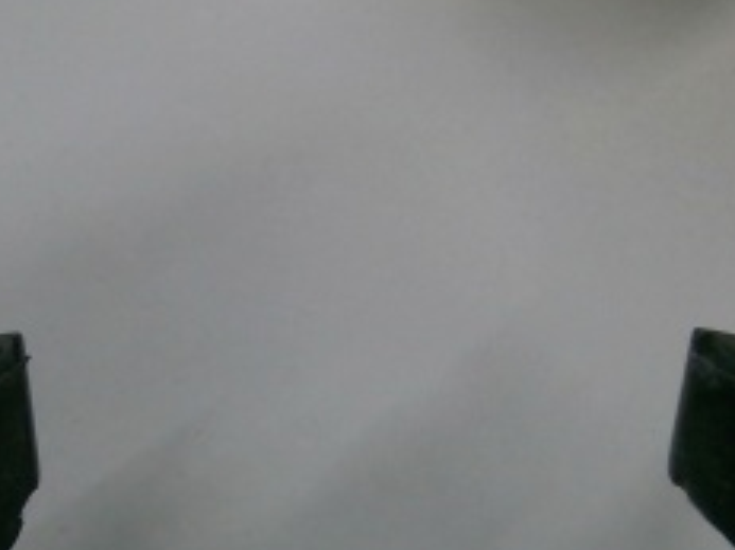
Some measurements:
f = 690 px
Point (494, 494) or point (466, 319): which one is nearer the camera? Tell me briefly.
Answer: Point (494, 494) is closer.
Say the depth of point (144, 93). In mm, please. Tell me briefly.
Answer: Somewhere near 172 mm.
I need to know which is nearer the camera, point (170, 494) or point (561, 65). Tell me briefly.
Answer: Point (170, 494), by the look of it.
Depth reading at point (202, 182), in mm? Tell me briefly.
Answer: That's 157 mm.
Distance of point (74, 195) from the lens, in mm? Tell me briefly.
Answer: Estimated at 150 mm.
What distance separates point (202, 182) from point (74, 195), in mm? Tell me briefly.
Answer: About 29 mm, straight-line.
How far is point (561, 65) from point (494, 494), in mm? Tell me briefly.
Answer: I'd say 123 mm.
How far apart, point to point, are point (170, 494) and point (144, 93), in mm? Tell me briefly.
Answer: Roughly 104 mm.
